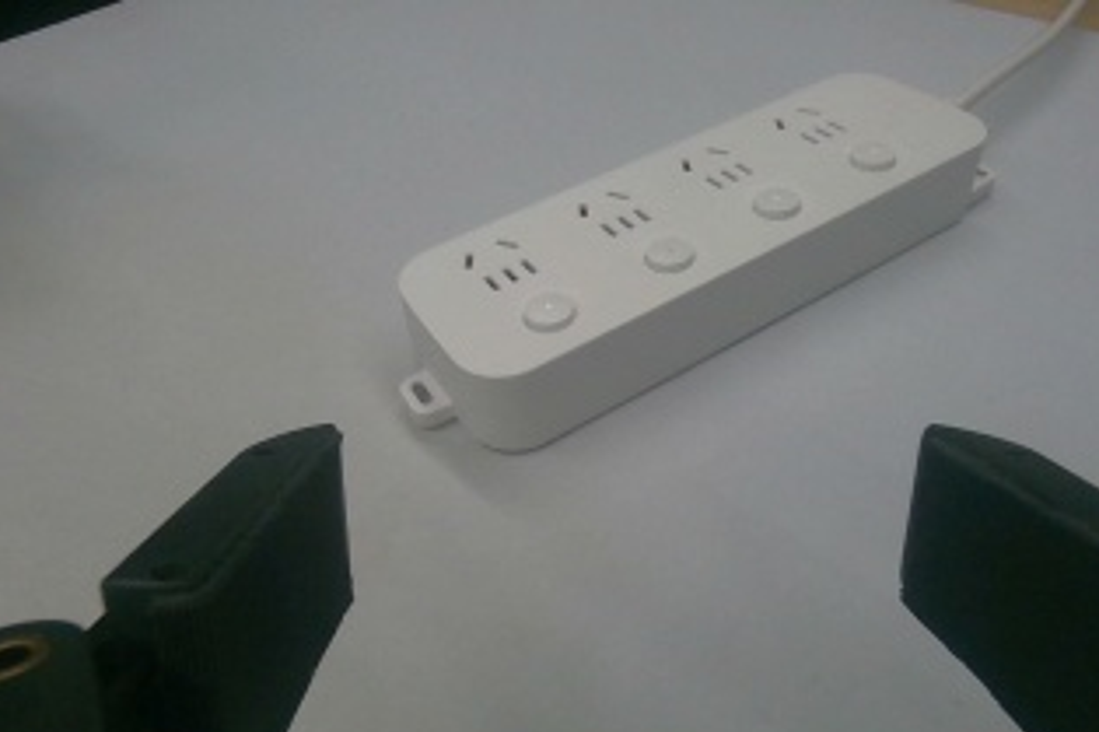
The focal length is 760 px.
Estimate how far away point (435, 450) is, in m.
0.23
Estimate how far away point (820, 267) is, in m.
0.24
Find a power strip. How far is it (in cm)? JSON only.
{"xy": [586, 295], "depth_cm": 21.9}
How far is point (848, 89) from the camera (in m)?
0.28
